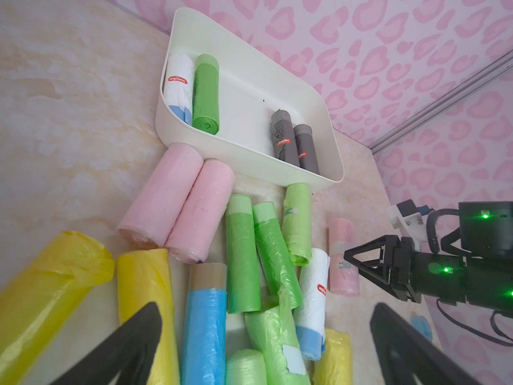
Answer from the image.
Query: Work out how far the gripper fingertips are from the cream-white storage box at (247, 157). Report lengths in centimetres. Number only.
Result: 25.4
